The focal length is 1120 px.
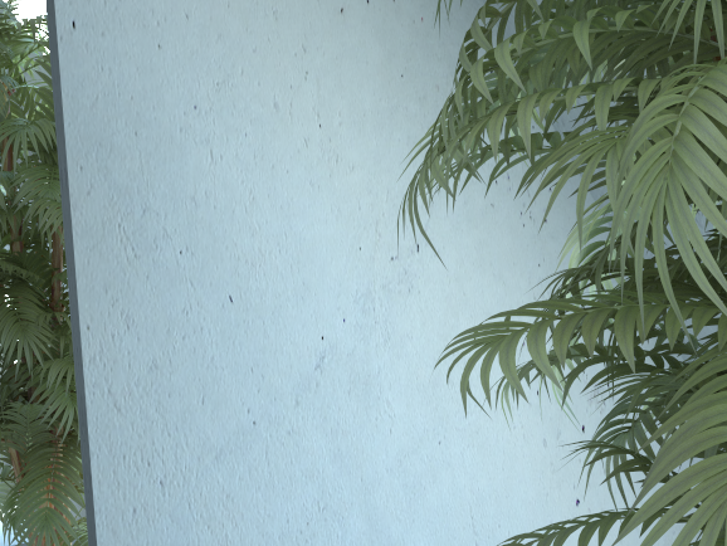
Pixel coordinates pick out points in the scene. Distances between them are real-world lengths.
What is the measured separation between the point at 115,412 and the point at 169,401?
10 centimetres

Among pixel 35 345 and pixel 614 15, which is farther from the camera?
pixel 35 345

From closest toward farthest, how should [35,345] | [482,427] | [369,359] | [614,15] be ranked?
[614,15] → [35,345] → [369,359] → [482,427]

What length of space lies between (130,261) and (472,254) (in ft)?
2.62

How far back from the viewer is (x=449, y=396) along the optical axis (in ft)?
7.51

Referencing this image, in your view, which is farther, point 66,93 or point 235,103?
point 235,103

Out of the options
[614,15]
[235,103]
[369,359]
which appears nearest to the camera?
[614,15]

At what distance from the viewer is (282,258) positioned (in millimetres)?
2045

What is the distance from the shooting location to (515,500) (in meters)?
2.39

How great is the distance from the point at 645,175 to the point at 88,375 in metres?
1.19

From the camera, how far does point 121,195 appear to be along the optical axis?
1.85 metres

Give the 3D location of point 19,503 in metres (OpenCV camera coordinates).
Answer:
(-0.53, 0.36, 1.72)

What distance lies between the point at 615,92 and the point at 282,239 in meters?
1.11

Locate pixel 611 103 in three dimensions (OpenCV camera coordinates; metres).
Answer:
(0.53, -0.36, 2.40)

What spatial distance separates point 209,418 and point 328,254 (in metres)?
0.40

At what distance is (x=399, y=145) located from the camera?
2.24m

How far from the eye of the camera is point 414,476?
2.22m

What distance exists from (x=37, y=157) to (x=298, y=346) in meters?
0.58

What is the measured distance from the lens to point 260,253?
79.4 inches

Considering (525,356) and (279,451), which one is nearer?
(279,451)

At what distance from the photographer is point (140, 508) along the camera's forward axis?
1831 millimetres

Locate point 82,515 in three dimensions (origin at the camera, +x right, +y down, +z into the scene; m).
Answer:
(-0.45, 0.39, 1.78)

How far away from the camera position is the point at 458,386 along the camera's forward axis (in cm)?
231
